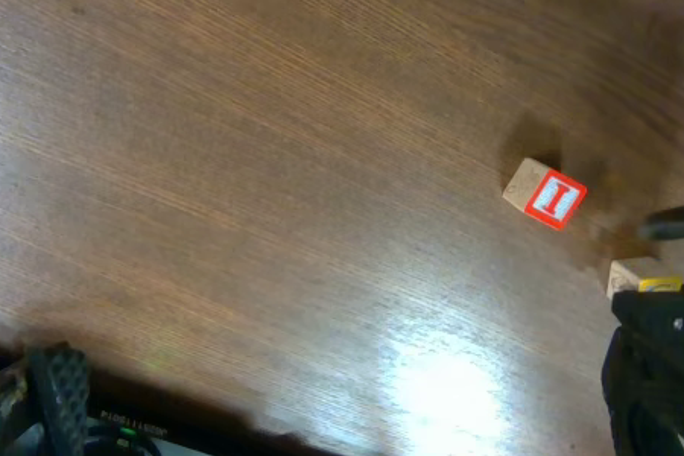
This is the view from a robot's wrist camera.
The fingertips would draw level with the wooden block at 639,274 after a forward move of 20.6 centimetres.
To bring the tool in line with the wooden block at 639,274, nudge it right.
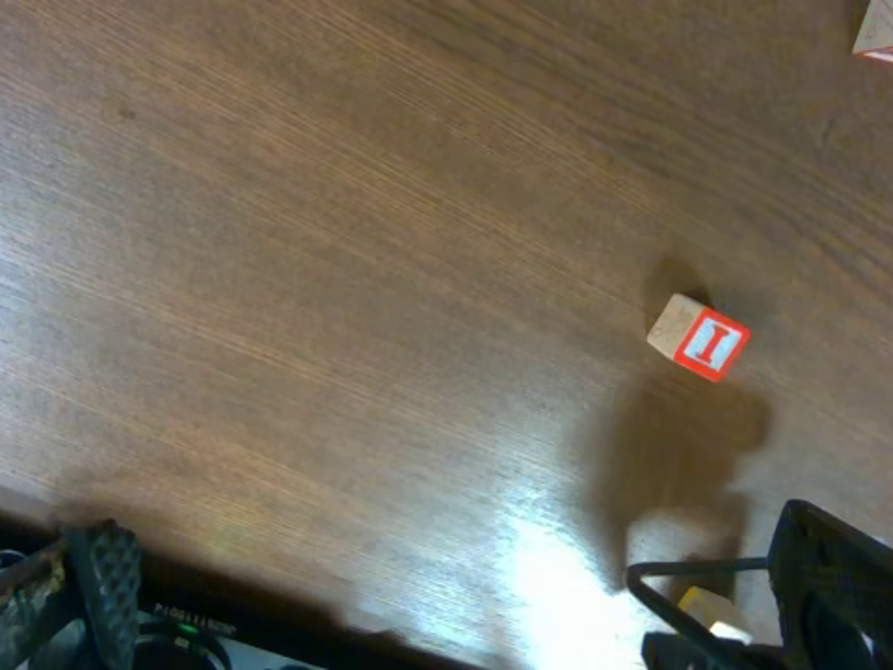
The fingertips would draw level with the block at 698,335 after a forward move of 19.3 centimetres.
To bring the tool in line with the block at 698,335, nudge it right.
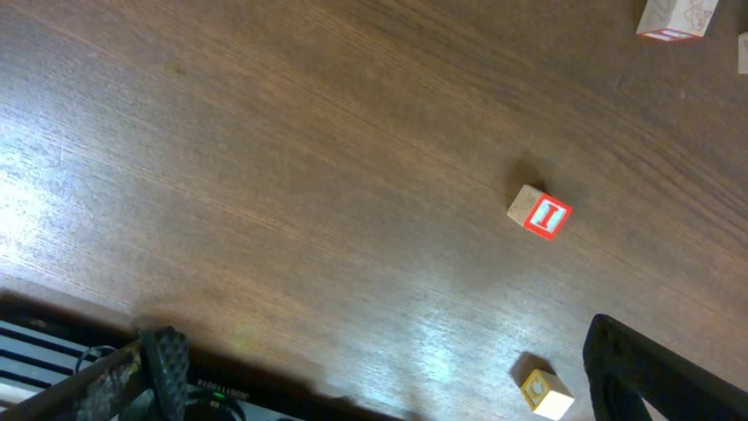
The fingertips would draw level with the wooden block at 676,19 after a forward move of 21.9 centimetres.
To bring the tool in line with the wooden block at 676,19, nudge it right.
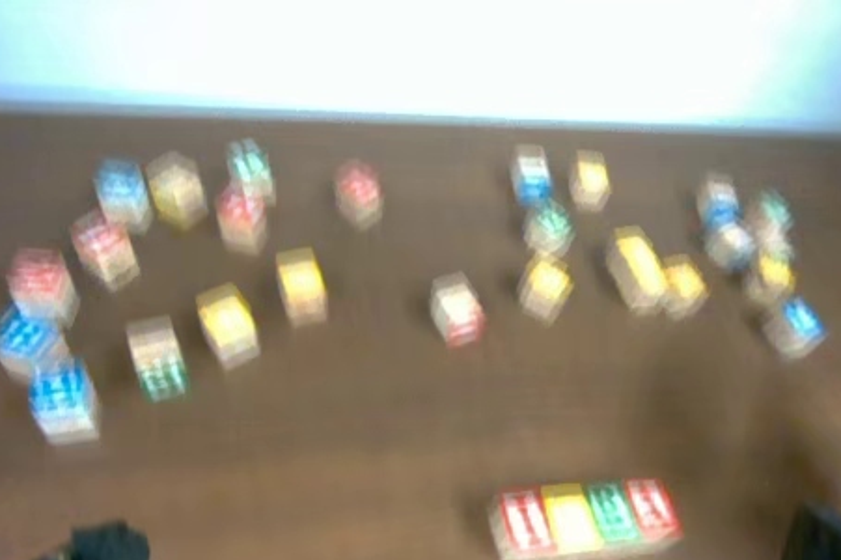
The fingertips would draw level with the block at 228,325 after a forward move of 33.3 centimetres.
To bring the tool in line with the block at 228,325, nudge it left.
